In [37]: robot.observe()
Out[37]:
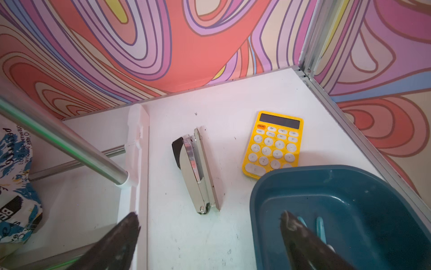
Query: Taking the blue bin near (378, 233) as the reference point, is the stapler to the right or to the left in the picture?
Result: Left.
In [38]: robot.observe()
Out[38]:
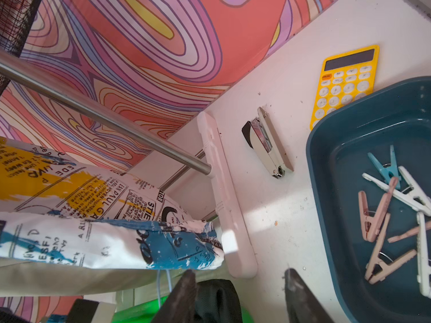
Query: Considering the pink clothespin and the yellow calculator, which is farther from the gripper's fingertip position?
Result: The yellow calculator.
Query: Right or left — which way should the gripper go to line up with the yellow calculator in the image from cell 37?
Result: Right.
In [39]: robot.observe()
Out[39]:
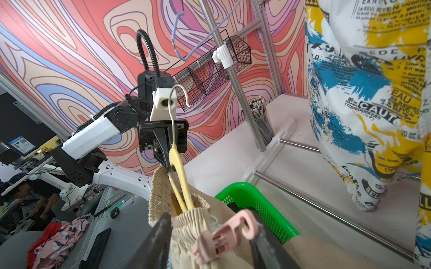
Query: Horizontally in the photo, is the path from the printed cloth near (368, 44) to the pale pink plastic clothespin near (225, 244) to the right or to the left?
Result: Left.
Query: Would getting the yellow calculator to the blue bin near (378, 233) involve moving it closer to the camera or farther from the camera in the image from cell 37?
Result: Closer.
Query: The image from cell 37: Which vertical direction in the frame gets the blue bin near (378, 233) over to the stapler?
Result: Up.
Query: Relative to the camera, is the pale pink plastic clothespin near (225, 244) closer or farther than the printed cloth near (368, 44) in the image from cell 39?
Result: Closer.
